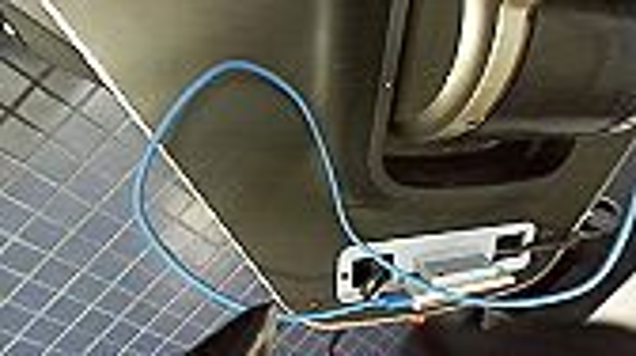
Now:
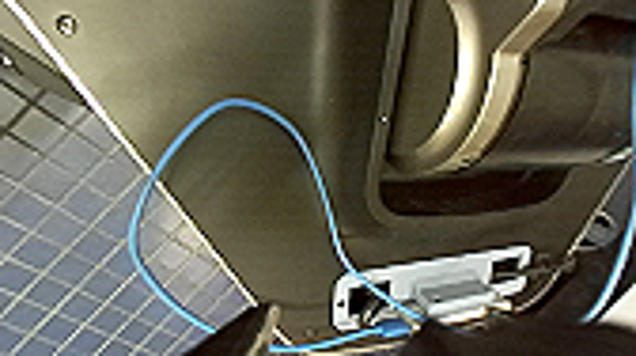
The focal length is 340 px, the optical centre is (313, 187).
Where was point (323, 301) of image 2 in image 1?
[327, 271]
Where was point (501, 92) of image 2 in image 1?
[505, 54]
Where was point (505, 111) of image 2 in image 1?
[509, 73]
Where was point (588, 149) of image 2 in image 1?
[592, 118]
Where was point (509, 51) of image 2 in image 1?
[515, 5]
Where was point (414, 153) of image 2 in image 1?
[417, 119]
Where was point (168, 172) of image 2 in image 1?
[169, 134]
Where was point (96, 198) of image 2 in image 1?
[100, 180]
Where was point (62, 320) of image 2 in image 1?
[69, 300]
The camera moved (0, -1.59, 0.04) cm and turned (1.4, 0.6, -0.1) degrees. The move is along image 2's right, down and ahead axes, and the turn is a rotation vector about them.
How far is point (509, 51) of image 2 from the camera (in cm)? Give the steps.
In image 1: (515, 5)
Lens distortion: small
With the camera's turn undone = (515, 5) rotated by (-1.4, -0.6, 0.1) degrees = (508, 17)
Disparity in y = 17 - 51 = -34 px
Pixels from centre = 17 - 187 = -170 px
Depth = (focal length * move down - pixels from centre * move ahead) / disparity = (340 * (-1.59) - (-170) * 0.04) / (-34) = (-540.6 - (-6.8)) / (-34) = -533.8 / (-34) = 15.7 cm
